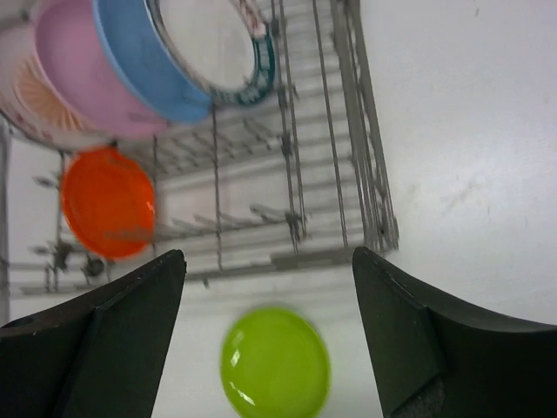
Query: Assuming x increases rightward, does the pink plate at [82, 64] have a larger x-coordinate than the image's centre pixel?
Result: no
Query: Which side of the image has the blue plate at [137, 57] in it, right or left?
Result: left
